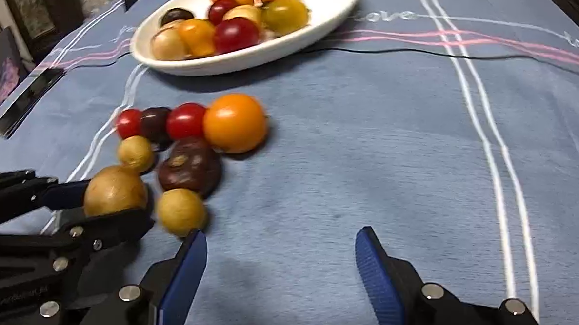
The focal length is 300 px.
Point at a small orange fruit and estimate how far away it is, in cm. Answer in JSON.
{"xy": [233, 122], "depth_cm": 17.2}
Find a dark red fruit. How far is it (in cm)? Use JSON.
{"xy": [220, 7], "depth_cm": 27.2}
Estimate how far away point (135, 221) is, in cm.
15.2
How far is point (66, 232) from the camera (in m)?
0.113
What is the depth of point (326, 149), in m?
0.177
